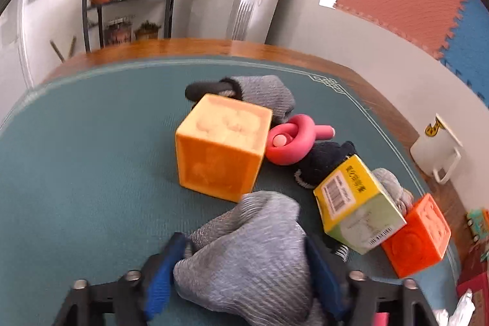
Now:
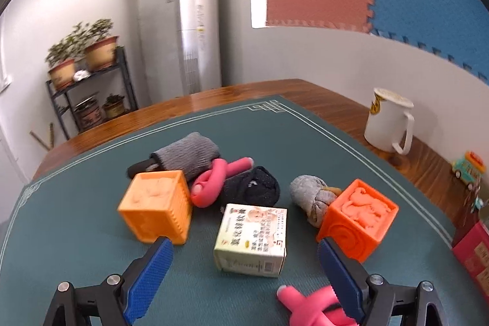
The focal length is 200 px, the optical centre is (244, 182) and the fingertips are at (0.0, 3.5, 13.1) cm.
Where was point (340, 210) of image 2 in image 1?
[421, 217]
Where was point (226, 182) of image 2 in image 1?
[314, 144]
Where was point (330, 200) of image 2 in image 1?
[409, 204]
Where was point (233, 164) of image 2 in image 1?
[319, 127]
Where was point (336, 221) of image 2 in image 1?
[411, 227]
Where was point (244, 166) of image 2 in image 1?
[328, 134]
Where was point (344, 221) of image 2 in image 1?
[420, 229]
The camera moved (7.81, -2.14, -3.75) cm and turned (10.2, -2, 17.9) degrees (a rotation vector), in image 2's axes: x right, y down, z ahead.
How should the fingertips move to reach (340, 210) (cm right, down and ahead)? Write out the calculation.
In image 1: (421, 217)
Lens distortion: too large to triangulate
Estimated depth: about 14.4 cm
Right of the camera: about 7.6 cm
Down from the camera: about 2.2 cm
From the fingertips = (right, down, depth) - fingertips = (7.6, 2.2, 14.4) - (0.0, 3.5, 13.1) = (7.6, -1.3, 1.3) cm
Is that point where the fingertips would close? no
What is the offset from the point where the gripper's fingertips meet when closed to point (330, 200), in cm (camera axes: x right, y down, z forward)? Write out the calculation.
In image 1: (409, 204)
Lens distortion: too large to triangulate
Estimated depth: about 16.4 cm
Right of the camera: about 7.6 cm
Down from the camera: about 1.6 cm
From the fingertips = (right, down, depth) - fingertips = (7.6, 1.6, 16.4) - (0.0, 3.5, 13.1) = (7.6, -1.9, 3.3) cm
Is that point where the fingertips would close? no
